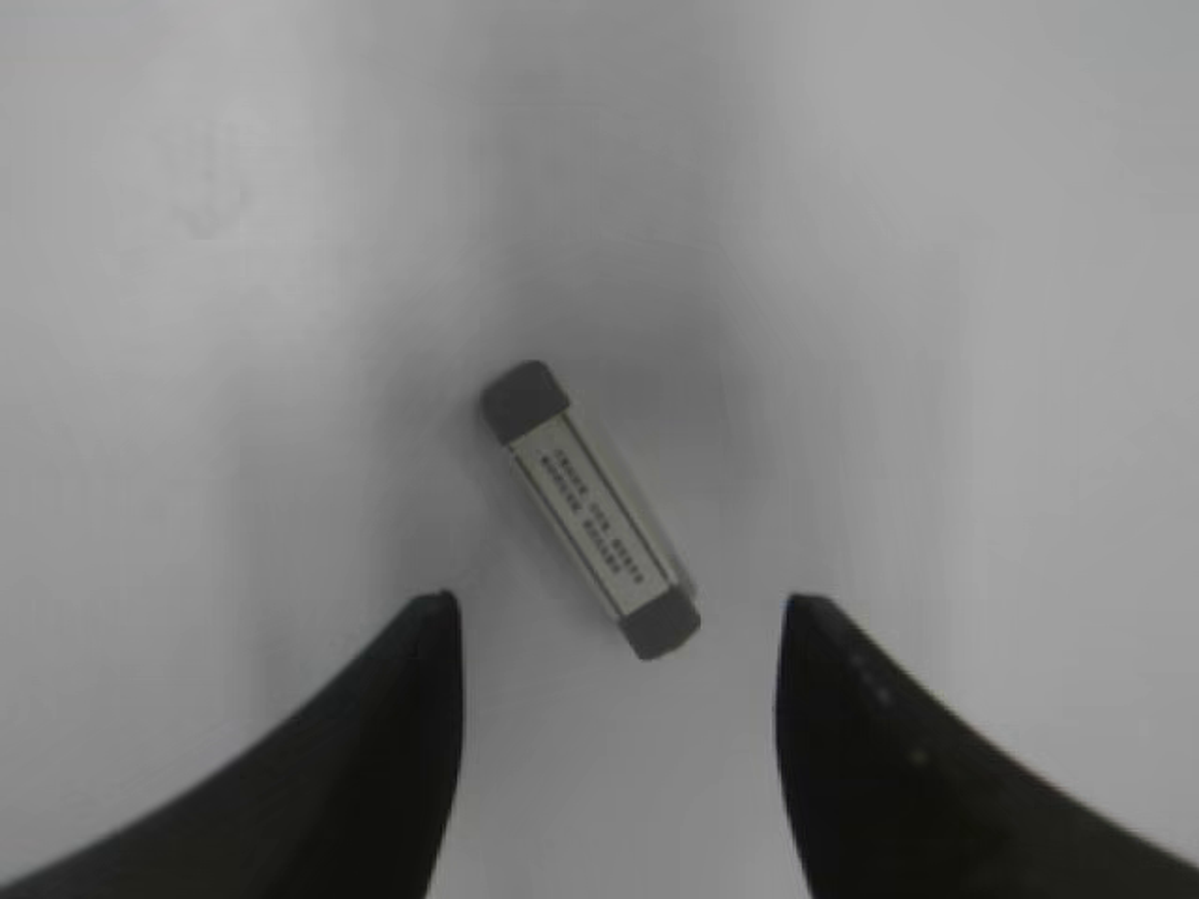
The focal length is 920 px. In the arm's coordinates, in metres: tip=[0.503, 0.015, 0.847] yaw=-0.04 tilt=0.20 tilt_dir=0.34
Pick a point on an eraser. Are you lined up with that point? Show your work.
Eraser: pixel (568, 467)
Spot straight below the gripper: (552, 495)
Gap right in the picture ≈ 0.003 m
Gap up in the picture ≈ 0.006 m
Picture right, in the arm's axes = (cos(yaw), sin(yaw)) = (cos(-0.04), sin(-0.04)) = (0.999, -0.040)
Picture up, in the arm's axes = (-sin(yaw), cos(yaw)) = (0.040, 0.999)
Move = gap right × picture right + gap up × picture up = 0.003 × (0.999, -0.040) + 0.006 × (0.040, 0.999) = (0.003, 0.006) m
Target = tip + move = (0.503, 0.015) + (0.003, 0.006) = (0.506, 0.021) m
Length of the move = √(0.003² + 0.006²) = 0.007 m
Lined up (within 0.02 m)? 0.007 < 0.02, so yes
